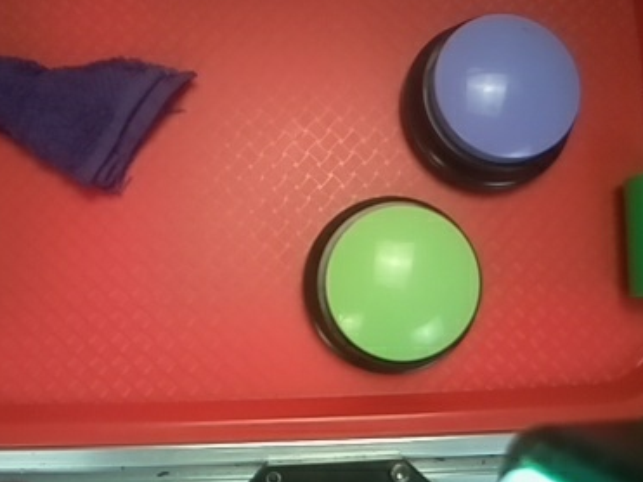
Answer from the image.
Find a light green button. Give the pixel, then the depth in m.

(396, 283), 0.260 m

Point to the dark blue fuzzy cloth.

(64, 110)

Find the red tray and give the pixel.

(110, 358)

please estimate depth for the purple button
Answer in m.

0.277 m

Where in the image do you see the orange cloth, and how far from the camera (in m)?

Can't see any orange cloth

